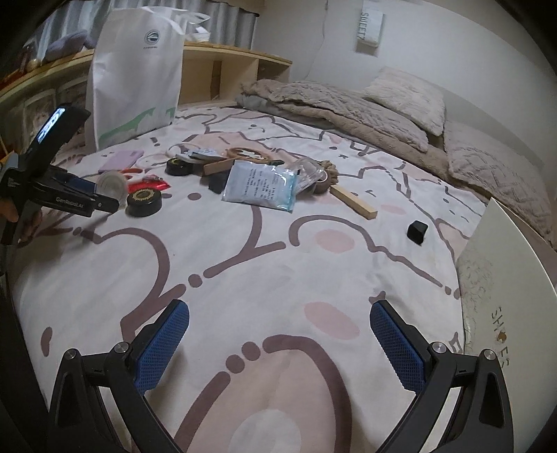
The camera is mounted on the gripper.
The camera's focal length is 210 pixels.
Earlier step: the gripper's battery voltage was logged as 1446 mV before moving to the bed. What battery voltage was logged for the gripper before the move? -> 1446 mV
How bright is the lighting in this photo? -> Fairly bright, indoor lighting
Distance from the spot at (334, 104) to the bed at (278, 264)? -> Around 75.6 cm.
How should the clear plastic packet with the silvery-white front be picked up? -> Grip it gently by an edge so the plastic doesn't tear or slip.
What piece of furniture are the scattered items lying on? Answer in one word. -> Bed
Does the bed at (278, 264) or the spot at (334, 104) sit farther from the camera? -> The farther one is the spot at (334, 104).
